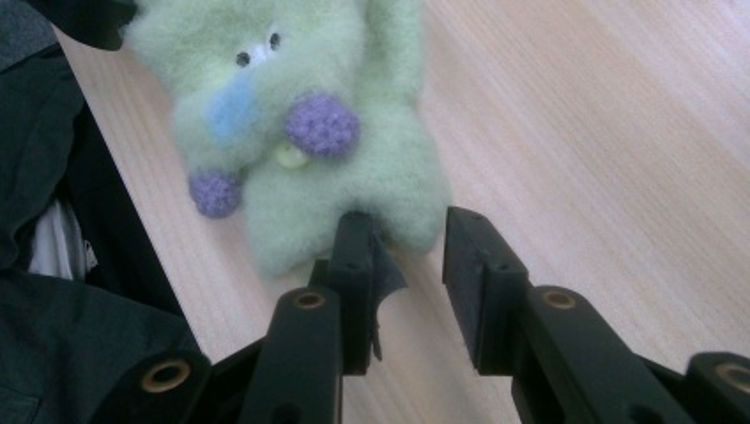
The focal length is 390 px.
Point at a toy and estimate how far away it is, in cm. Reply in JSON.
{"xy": [290, 75], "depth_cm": 11.6}
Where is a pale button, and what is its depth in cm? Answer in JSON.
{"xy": [292, 159], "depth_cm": 12.2}
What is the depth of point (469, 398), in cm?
12.0
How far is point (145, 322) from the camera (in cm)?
21.6
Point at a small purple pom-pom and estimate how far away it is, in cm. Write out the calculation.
Position in the image: (321, 121)
Opposite edges: (285, 125), (358, 125)
Size in the image = 358 - 285 = 73 px
True size ≈ 2.2 cm
Distance = focal length × true size / size in the image = 390 × 2.2 / 73 = 11.8 cm
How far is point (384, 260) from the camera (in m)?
0.096
